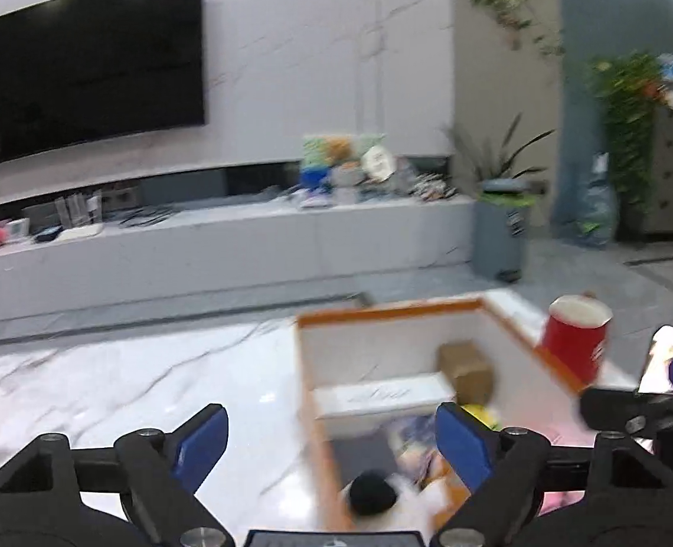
How far off is the table near (108, 384) from whoever took this picture? Measure in mm. It's 503 mm away.
If you measured from the camera, would the box near (392, 319) or the point at (235, 84) be closer? The box near (392, 319) is nearer.
What is the distance between the mug near (575, 340) and the box near (392, 319), measured point to point? Measure in mm. About 223 mm, straight-line.
Is the point at (638, 166) nearer to the point the photo was taken from than the mug near (575, 340)? True or false? false
Report the point-to-point distance between the table near (108, 384) and the point at (595, 160). Measure in mm. 2629 mm
So how far is the point at (638, 166) from the point at (203, 300)? Measure in mm. 2486 mm or so.
